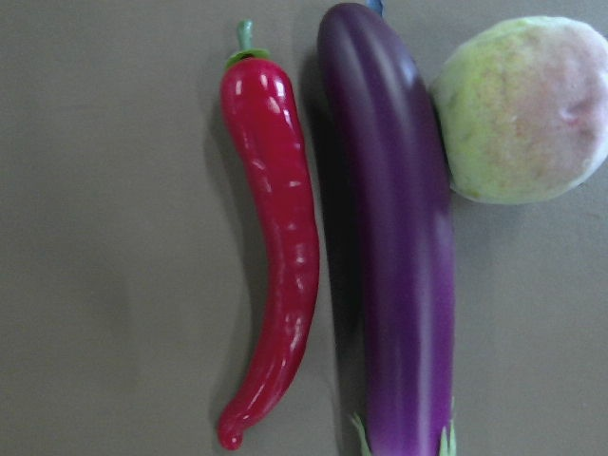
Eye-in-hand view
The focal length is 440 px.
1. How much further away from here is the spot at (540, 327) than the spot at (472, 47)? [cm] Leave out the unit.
5.8
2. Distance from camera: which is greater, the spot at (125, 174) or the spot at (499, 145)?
spot at (125, 174)
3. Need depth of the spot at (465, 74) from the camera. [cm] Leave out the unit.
17.2
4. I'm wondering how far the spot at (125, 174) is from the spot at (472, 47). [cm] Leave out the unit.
15.7
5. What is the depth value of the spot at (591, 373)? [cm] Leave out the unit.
23.8
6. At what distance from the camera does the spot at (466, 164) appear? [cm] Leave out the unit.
18.0
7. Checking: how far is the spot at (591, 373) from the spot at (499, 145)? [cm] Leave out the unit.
15.4
